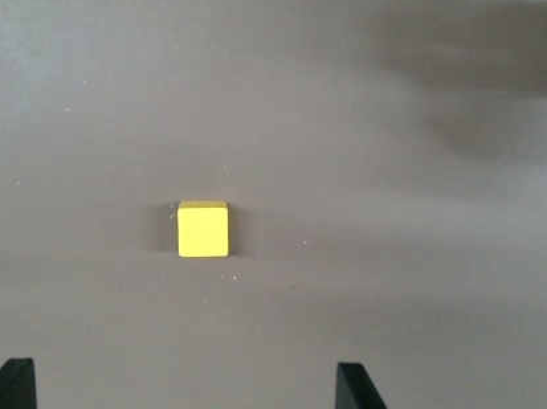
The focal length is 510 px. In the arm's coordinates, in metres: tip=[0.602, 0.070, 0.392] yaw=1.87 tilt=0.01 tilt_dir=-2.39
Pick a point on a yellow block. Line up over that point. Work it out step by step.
Yellow block: pixel (201, 220)
Going straight down, the gripper lands at: (212, 212)
Gap right in the image ≈ -0.011 m
Gap up in the image ≈ -0.007 m
Image right, in the arm's axes = (cos(yaw), sin(yaw)) = (cos(1.87), sin(1.87)) = (-0.295, 0.956)
Image up, in the arm's axes = (-sin(yaw), cos(yaw)) = (-0.956, -0.295)
Move = gap right × image right + gap up × image up = -0.011 × (-0.295, 0.956) + (-0.007) × (-0.956, -0.295) = (0.010, -0.008) m
Target = tip + move = (0.602, 0.070) + (0.010, -0.008) = (0.612, 0.062) m
Distance to move = √(0.010² + (-0.008)²) = 0.013 m
Lined up already (within 0.02 m)? 0.013 < 0.02, so yes
